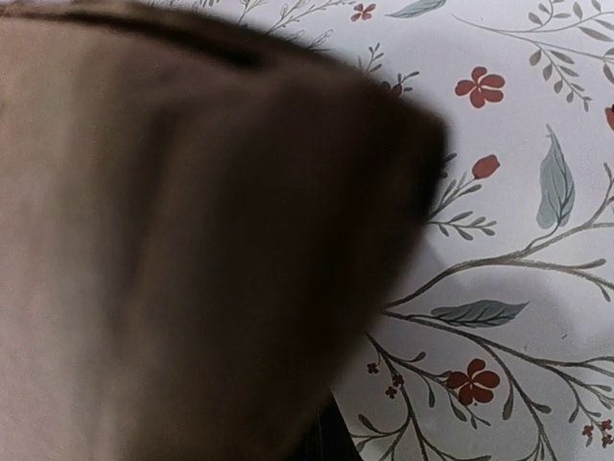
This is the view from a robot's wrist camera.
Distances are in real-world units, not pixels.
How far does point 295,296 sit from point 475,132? 8.0 cm
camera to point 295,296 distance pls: 10.4 cm
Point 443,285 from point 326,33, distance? 12.2 cm
